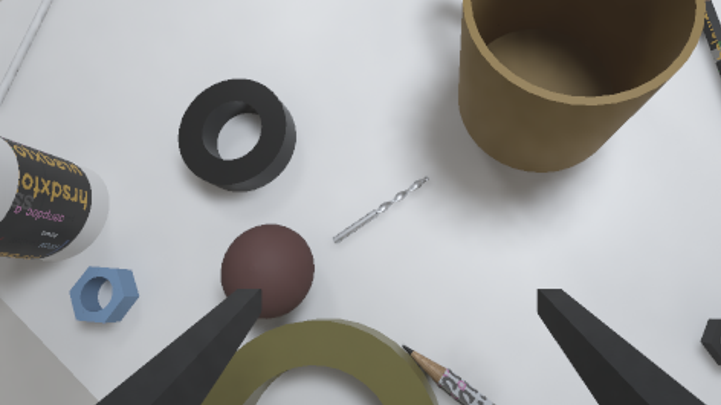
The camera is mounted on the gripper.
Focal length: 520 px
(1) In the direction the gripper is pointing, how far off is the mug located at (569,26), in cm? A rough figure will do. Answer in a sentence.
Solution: Projected onto the approach axis, the distance from the fingertips to the mug located at (569,26) comes to 12 centimetres.
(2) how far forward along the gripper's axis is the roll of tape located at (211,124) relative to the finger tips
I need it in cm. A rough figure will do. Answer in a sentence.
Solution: Looking down the gripper's axis, the fingertips are behind the roll of tape located at (211,124) by 12 centimetres.
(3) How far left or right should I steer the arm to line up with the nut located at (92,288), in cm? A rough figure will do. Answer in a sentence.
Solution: Lining my fingers up with the nut located at (92,288) takes a sideways move of 16 centimetres to the left.
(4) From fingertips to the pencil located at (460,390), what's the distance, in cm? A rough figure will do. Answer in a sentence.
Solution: From the fingertips, the distance to the pencil located at (460,390) comes to 10 centimetres.
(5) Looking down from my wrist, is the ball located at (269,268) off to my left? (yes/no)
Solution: yes
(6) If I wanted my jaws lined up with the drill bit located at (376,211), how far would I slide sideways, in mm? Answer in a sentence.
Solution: The left/right displacement of the drill bit located at (376,211) relative to the tool tip is 11 millimetres to the left.
